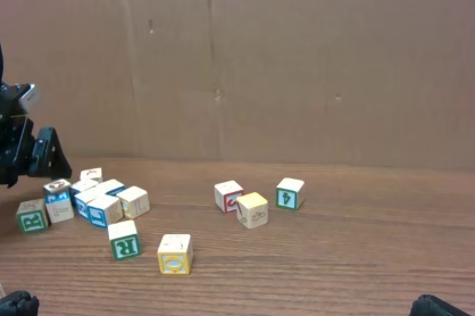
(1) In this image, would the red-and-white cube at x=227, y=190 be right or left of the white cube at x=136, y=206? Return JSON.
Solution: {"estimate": "right"}
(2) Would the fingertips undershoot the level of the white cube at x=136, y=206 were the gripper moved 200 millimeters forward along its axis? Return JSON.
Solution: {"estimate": true}
